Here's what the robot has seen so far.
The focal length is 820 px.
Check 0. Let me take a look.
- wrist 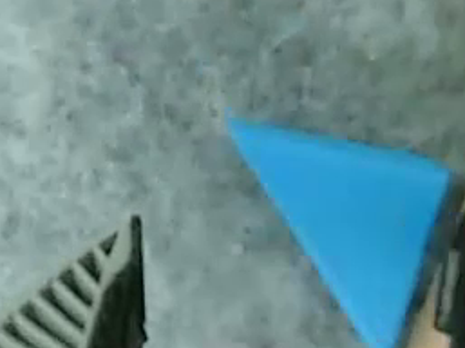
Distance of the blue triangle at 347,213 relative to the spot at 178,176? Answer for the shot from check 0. Approx. 2.7 cm.
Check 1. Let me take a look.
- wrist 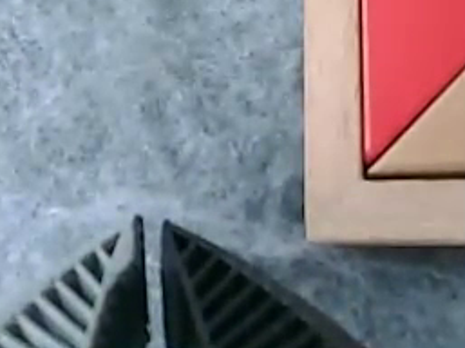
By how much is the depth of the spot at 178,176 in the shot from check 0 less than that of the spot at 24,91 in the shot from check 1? 3.2 cm.
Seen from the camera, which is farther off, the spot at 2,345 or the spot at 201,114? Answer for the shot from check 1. The spot at 201,114.
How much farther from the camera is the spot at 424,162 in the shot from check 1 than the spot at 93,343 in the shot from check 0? 3.6 cm.
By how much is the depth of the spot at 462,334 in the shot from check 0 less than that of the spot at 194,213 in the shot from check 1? 4.8 cm.
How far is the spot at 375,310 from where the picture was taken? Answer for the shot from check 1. Approx. 14.1 cm.
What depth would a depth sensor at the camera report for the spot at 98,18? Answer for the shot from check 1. Approx. 15.9 cm.
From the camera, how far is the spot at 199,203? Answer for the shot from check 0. Approx. 12.9 cm.
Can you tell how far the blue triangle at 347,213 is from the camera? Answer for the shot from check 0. Approx. 12.2 cm.
